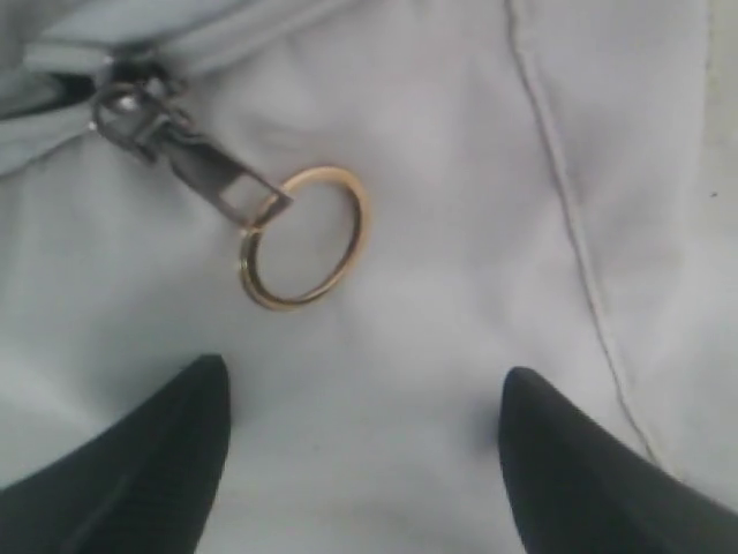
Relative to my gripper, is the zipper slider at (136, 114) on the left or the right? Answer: Looks like left.
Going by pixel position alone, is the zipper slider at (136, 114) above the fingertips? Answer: Yes.
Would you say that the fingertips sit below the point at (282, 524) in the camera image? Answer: No.
